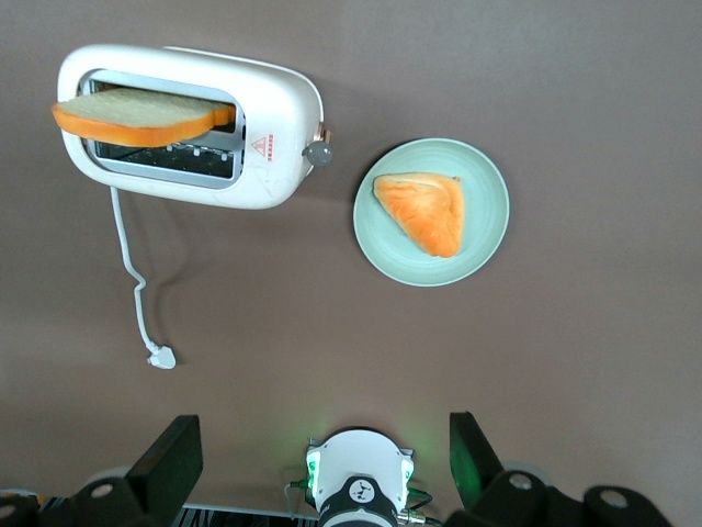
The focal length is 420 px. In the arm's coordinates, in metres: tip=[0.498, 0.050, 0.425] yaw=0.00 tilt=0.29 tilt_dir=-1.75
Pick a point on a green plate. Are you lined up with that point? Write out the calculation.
Green plate: at (388, 247)
Going straight down, the gripper lands at: (365, 172)
Offset right in the image ≈ 0.031 m
Offset up in the image ≈ -0.101 m
Image right, in the arm's axes = (cos(yaw), sin(yaw)) = (cos(0.00), sin(0.00)) = (1.000, 0.000)
Image up, in the arm's axes = (-sin(yaw), cos(yaw)) = (0.000, 1.000)
Move = offset right × image right + offset up × image up = 0.031 × (1.000, 0.000) + (-0.101) × (0.000, 1.000) = (0.031, -0.101) m
Target = tip + move = (0.498, 0.050) + (0.031, -0.101) = (0.529, -0.051) m
Distance to move = √(0.031² + (-0.101)²) = 0.106 m
Lined up (within 0.02 m)? 0.106 ≥ 0.02, so no
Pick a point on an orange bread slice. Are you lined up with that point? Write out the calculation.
Orange bread slice: at (425, 202)
Going straight down, the gripper lands at: (365, 172)
Offset right in the image ≈ 0.073 m
Offset up in the image ≈ -0.028 m
Image right, in the arm's axes = (cos(yaw), sin(yaw)) = (cos(0.00), sin(0.00)) = (1.000, 0.000)
Image up, in the arm's axes = (-sin(yaw), cos(yaw)) = (0.000, 1.000)
Move = offset right × image right + offset up × image up = 0.073 × (1.000, 0.000) + (-0.028) × (0.000, 1.000) = (0.073, -0.028) m
Target = tip + move = (0.498, 0.050) + (0.073, -0.028) = (0.571, 0.022) m
Distance to move = √(0.073² + (-0.028)²) = 0.078 m
Lined up (within 0.02 m)? 0.078 ≥ 0.02, so no
